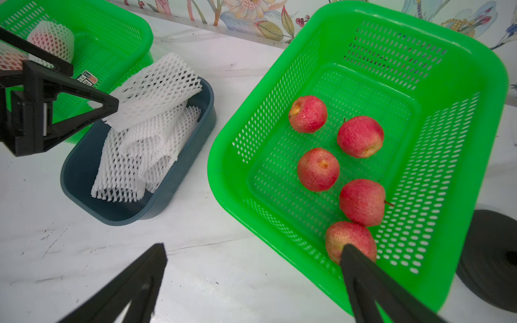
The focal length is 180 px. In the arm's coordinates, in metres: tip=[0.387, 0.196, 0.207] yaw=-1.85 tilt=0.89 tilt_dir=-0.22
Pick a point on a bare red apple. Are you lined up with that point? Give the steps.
Bare red apple: pixel (318, 165)
Going straight down, the gripper lands at: (262, 248)
Gap right in the image ≈ 0.080 m
Gap up in the image ≈ 0.099 m
Image right, in the arm's axes = (cos(yaw), sin(yaw)) = (cos(-1.85), sin(-1.85)) = (-0.276, -0.961)
Image up, in the arm's axes = (-sin(yaw), cos(yaw)) = (0.961, -0.276)
Move = gap right * image right + gap up * image up = 0.080 * (-0.276, -0.961) + 0.099 * (0.961, -0.276) = (0.073, -0.104) m
New position = tip + move = (0.387, 0.196) + (0.073, -0.104) = (0.460, 0.092) m
Length of the move = sqrt(0.073^2 + (-0.104)^2) = 0.127 m
Lined up (within 0.02 m)? 0.127 >= 0.02, so no
